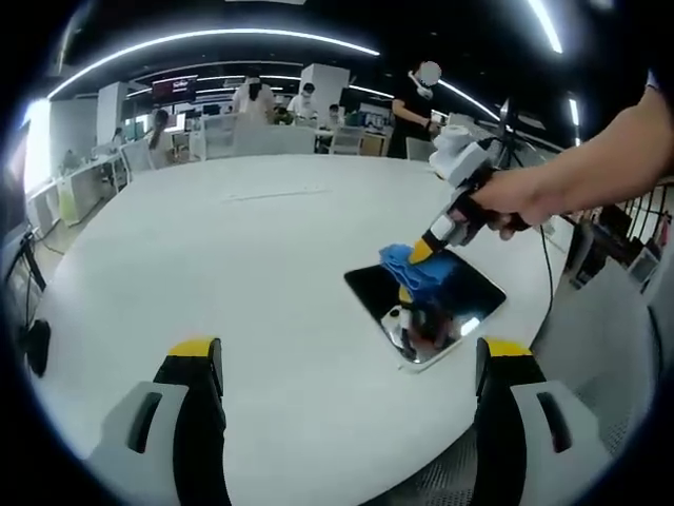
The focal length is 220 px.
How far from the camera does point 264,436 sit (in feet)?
0.426

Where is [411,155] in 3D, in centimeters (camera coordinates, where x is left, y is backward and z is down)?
(-48.5, -149.4, -71.6)

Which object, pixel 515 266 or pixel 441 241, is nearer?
pixel 441 241

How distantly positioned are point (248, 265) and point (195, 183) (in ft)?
1.954

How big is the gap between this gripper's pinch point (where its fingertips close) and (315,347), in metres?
0.112

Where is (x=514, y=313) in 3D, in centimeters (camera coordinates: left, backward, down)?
(-27.5, -27.7, 10.0)

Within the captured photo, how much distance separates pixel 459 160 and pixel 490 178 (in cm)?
4.4

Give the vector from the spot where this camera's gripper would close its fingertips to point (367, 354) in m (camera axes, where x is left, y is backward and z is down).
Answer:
(-0.025, -0.093, 0.057)

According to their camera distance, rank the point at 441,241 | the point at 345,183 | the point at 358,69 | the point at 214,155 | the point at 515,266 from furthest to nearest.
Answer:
1. the point at 358,69
2. the point at 214,155
3. the point at 345,183
4. the point at 515,266
5. the point at 441,241

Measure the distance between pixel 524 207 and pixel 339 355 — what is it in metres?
0.260

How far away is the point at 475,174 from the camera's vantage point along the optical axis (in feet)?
0.751

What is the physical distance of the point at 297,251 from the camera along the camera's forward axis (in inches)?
14.50

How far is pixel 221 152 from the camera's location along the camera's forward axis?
1433 millimetres

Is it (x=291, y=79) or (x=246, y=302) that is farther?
(x=291, y=79)

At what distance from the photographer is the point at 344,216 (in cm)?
50.5

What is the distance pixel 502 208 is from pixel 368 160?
1.092 metres

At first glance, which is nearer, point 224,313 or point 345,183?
point 224,313

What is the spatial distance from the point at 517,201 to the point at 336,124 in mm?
3258

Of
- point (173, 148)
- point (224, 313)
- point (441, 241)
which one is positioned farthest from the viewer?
point (173, 148)

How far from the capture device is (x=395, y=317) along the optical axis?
261 millimetres

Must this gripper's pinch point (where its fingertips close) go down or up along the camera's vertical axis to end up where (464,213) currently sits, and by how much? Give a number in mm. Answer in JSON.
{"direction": "up", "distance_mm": 98}

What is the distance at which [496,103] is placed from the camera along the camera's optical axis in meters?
3.184

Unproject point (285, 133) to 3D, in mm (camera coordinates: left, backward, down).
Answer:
(347, -1133, -690)

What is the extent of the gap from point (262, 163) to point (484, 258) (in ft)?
3.114

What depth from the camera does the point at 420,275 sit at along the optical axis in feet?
0.981

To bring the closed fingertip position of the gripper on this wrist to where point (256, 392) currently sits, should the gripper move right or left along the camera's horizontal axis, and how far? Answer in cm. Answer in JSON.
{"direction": "left", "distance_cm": 8.0}

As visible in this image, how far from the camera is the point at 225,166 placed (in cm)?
89.7
